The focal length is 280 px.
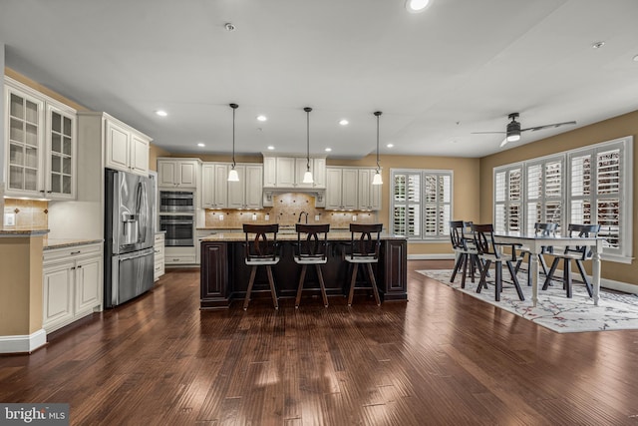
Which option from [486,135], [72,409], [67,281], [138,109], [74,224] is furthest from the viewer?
[486,135]

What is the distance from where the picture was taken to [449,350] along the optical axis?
8.11 ft

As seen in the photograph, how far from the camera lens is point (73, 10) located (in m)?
2.14

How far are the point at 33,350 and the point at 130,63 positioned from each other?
2791mm

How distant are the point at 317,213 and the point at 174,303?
4.17 m

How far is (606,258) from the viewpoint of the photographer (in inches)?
189

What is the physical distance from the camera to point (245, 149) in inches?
258

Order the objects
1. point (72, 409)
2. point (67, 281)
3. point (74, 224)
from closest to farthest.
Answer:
point (72, 409), point (67, 281), point (74, 224)

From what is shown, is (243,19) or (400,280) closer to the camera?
(243,19)

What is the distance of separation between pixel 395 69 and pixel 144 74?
2.73 m

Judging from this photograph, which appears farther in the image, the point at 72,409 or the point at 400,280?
the point at 400,280

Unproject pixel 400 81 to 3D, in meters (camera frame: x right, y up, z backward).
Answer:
(0.94, 1.52, -3.29)

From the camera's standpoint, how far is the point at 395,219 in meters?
7.57

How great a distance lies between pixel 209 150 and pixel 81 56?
395 cm

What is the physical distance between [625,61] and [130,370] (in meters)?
5.48

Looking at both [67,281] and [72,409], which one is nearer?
[72,409]

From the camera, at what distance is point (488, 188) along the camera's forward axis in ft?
25.0

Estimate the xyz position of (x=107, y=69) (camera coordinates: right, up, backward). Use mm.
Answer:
(-2241, 1519, -3004)

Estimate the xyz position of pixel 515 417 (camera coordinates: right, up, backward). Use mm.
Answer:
(1134, -1177, -1636)

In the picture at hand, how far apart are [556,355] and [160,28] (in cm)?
427

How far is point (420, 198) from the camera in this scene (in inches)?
302

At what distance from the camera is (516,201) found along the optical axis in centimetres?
672

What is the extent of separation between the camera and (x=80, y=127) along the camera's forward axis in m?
3.47
